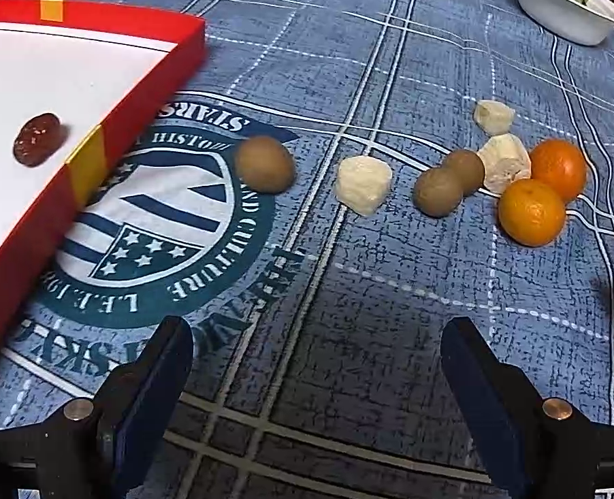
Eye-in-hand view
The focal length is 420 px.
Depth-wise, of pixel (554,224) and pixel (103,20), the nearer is pixel (554,224).
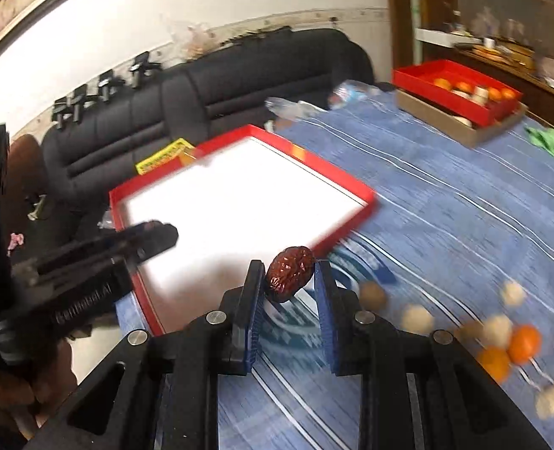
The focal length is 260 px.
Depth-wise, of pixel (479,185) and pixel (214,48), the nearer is pixel (479,185).
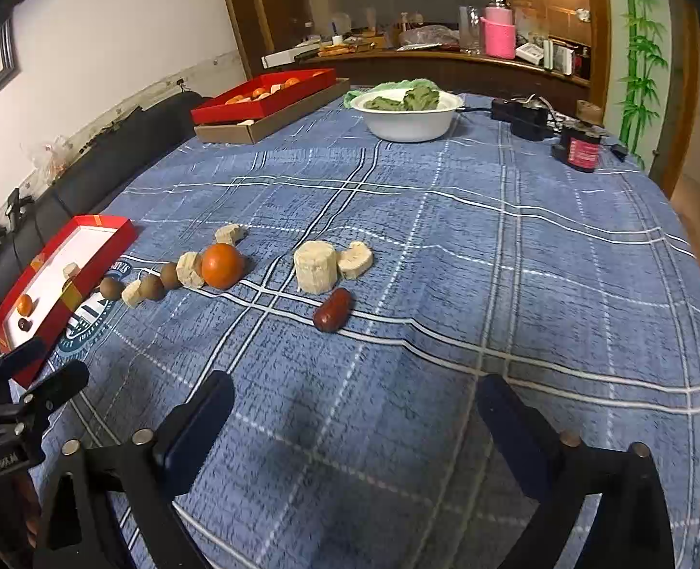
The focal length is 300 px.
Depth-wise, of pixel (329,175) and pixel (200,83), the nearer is pixel (329,175).
